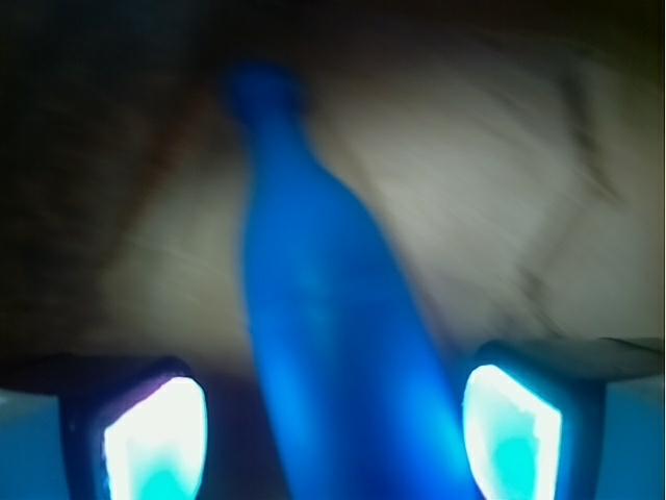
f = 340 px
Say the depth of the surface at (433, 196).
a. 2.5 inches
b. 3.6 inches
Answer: b
